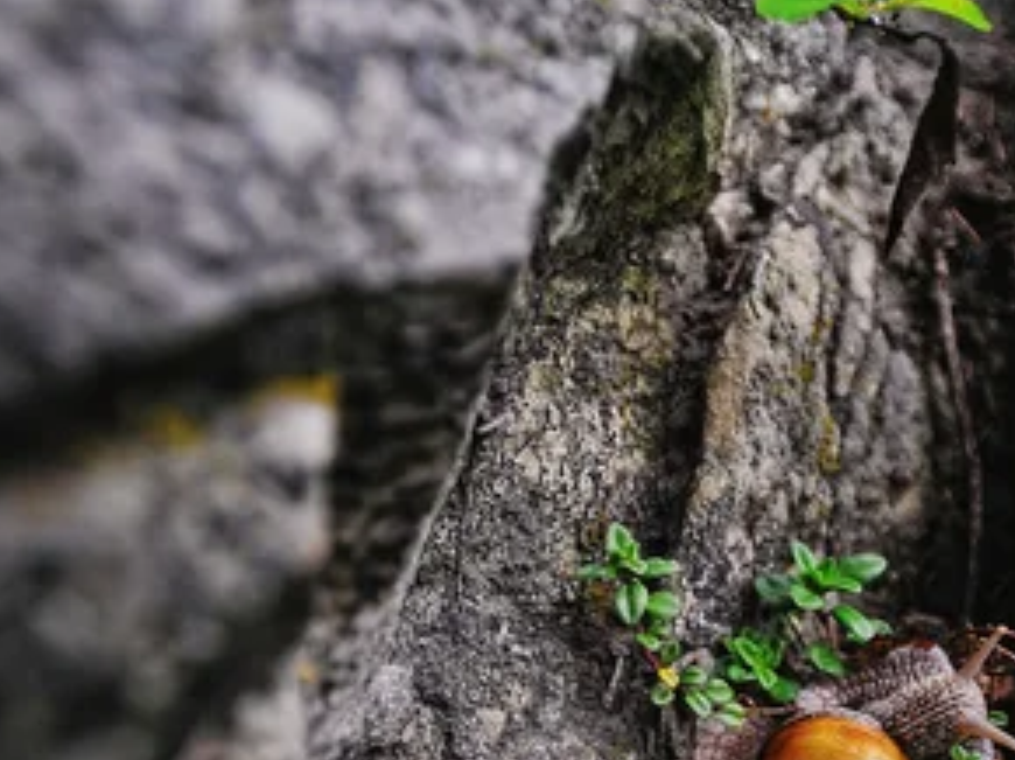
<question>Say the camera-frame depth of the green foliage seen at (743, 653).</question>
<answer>That's 0.184 m.</answer>
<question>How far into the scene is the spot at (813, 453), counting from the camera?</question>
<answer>I'd estimate 0.201 m.</answer>
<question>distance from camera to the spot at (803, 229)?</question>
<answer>Depth: 0.211 m.</answer>
